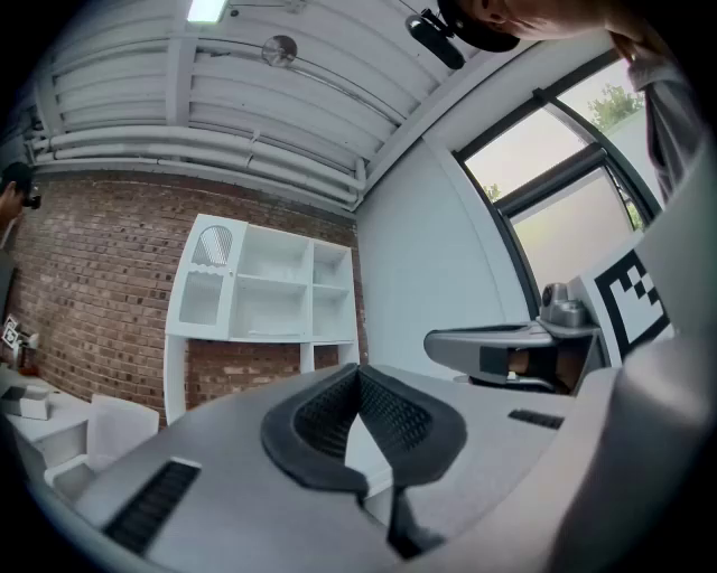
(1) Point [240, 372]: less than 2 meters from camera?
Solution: Yes.
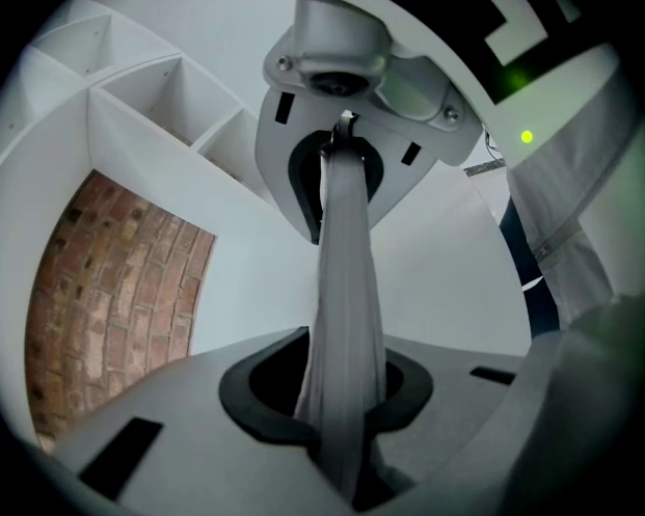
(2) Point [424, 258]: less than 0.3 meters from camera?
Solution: Yes.
